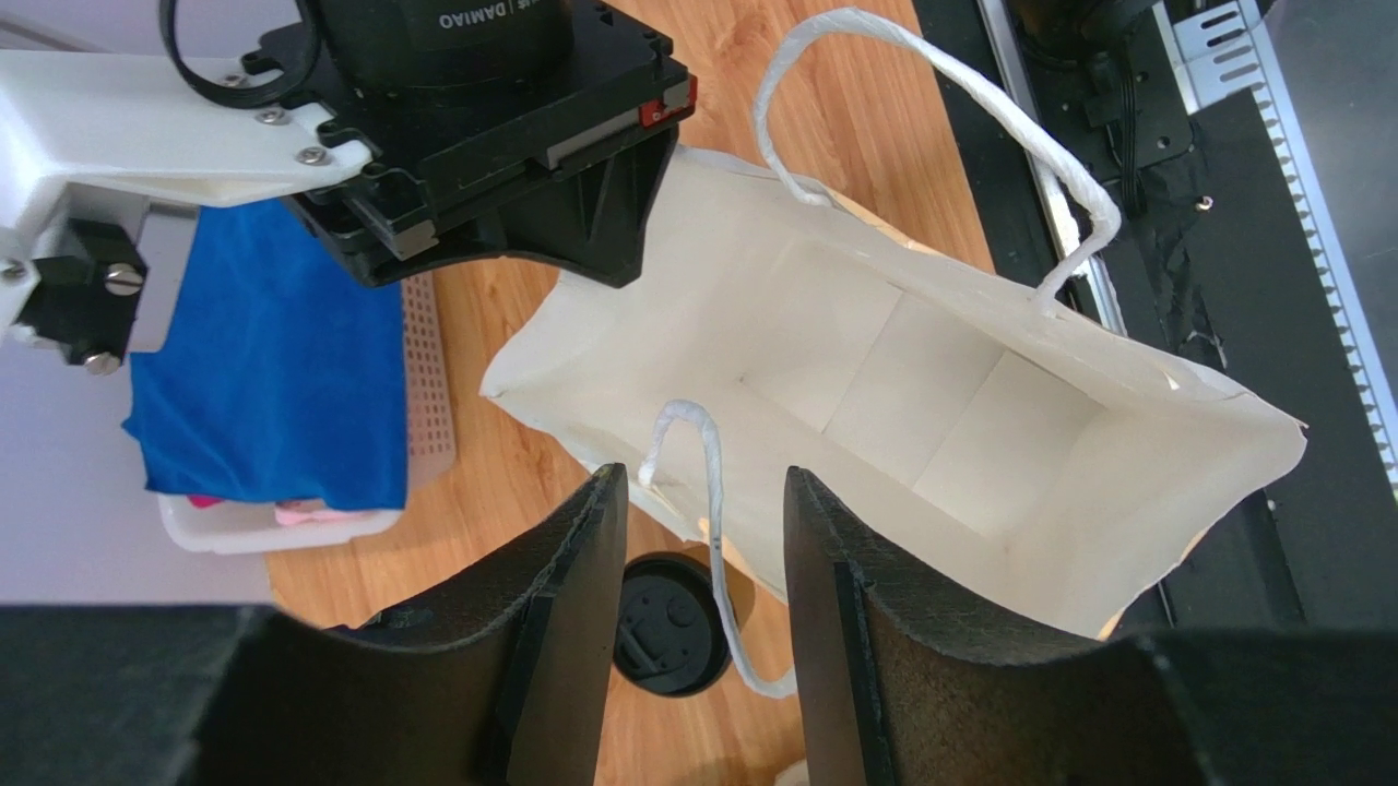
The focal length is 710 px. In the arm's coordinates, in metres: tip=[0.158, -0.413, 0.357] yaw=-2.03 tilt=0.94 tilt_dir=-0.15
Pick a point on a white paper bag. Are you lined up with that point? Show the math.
White paper bag: at (1041, 451)
Spot straight below the gripper: (911, 432)
Gap right in the image ≈ 0.078 m
Gap up in the image ≈ -0.011 m
Image right, in the arm's axes = (cos(yaw), sin(yaw)) = (cos(-2.03), sin(-2.03)) = (-0.443, -0.896)
Image up, in the arm's axes = (-sin(yaw), cos(yaw)) = (0.896, -0.443)
Move = gap right · image right + gap up · image up = 0.078 · (-0.443, -0.896) + (-0.011) · (0.896, -0.443) = (-0.044, -0.065) m
Target = tip + move = (0.158, -0.413) + (-0.044, -0.065) = (0.114, -0.478) m
Distance to move = √((-0.044)² + (-0.065)²) = 0.078 m
Lined up (within 0.02 m)? 0.078 ≥ 0.02, so no
